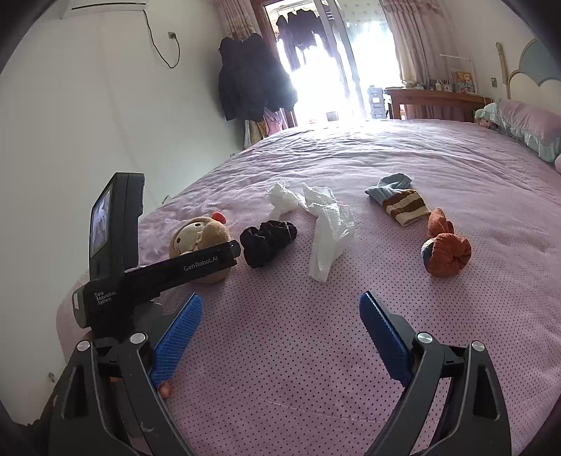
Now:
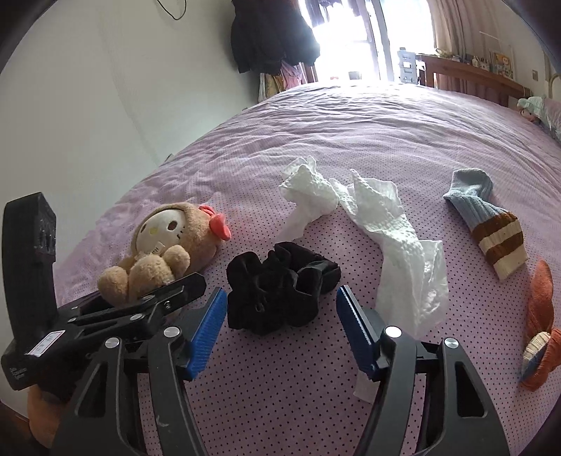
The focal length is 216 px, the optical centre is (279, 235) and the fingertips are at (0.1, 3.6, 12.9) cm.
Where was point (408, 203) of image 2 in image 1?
[342, 200]
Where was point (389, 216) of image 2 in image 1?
[323, 202]
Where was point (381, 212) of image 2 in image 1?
[318, 200]
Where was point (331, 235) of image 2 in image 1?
[294, 219]
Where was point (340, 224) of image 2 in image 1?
[299, 213]
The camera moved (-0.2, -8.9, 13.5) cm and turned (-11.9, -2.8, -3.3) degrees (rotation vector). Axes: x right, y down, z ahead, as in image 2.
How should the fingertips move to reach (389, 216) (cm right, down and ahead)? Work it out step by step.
Match in image 1: (323, 202)
Lens distortion: small
Without the rotation = (323, 202) rotated by (11.9, 2.8, 3.3) degrees = (340, 156)
Parallax in y = 156 - 216 = -60 px
Pixels from centre = 156 - 235 = -79 px
Depth = (focal length * move down - pixels from centre * move ahead) / parallax = (216 * (-8.9) - (-79) * 13.5) / (-60) = (-1922.4 - (-1066.5)) / (-60) = -855.9 / (-60) = 14.3 cm
Right of the camera ≈ 8.0 cm
Down from the camera ≈ -1.4 cm
Offset = (right, down, depth) - fingertips = (8.0, -1.4, 14.3) - (0.1, 3.6, 12.9) = (7.9, -5.0, 1.4) cm
Would the fingertips close on that exact spot? no
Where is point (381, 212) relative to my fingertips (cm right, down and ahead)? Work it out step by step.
Match in image 1: (318, 200)
Lens distortion: small
Without the rotation = (318, 200) rotated by (11.9, 2.8, 3.3) degrees = (335, 154)
Parallax in y = 154 - 212 = -58 px
Pixels from centre = 154 - 235 = -81 px
Depth = (focal length * move down - pixels from centre * move ahead) / parallax = (216 * (-8.9) - (-81) * 13.5) / (-58) = (-1922.4 - (-1093.5)) / (-58) = -828.9 / (-58) = 14.3 cm
Right of the camera ≈ 7.3 cm
Down from the camera ≈ -1.7 cm
Offset = (right, down, depth) - fingertips = (7.3, -1.7, 14.3) - (0.1, 3.6, 12.9) = (7.2, -5.3, 1.4) cm
Would the fingertips close on that exact spot? no
